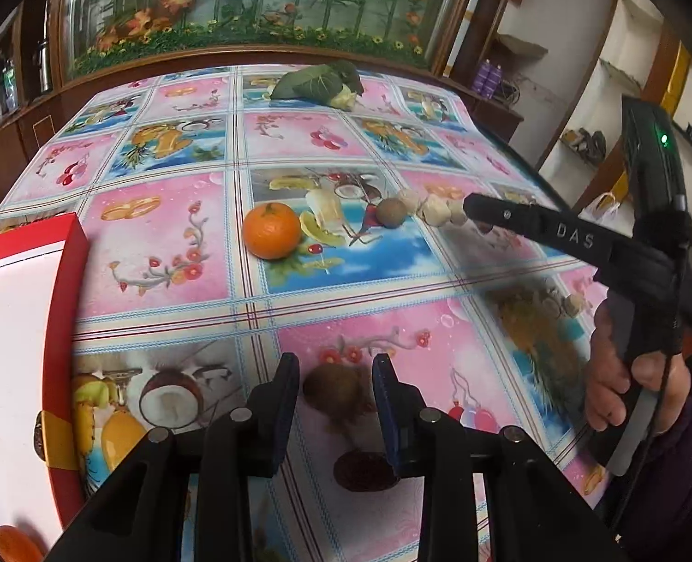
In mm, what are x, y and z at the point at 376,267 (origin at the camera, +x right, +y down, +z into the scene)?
(20, -9, 187)

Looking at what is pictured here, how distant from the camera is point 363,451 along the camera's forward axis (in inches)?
4.52

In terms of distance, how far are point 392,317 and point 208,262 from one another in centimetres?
11.6

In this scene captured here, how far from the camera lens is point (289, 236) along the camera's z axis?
0.519 ft

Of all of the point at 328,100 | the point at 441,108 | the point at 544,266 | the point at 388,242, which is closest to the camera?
the point at 388,242

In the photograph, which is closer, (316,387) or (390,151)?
(316,387)

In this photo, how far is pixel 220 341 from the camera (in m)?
0.132

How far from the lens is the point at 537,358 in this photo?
0.563 feet

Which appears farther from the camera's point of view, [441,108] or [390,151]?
[441,108]

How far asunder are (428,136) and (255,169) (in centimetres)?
28.3

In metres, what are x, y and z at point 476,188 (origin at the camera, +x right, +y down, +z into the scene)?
(0.156, -0.110, 0.303)

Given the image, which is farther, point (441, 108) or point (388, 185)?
point (441, 108)

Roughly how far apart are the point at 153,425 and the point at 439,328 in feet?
0.547

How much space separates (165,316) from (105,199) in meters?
0.142

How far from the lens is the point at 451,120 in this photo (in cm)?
48.3

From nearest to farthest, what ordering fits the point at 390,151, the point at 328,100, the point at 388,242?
the point at 388,242 < the point at 390,151 < the point at 328,100

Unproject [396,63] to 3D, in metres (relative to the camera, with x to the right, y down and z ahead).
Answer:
(0.251, -1.036, 1.055)

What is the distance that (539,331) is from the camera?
0.188 m

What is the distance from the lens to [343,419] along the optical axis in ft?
0.403

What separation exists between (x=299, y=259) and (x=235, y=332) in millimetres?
63

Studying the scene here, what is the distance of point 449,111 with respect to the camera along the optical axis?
0.490 m

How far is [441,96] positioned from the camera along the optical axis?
19.48 inches

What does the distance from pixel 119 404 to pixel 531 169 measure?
2.100 ft
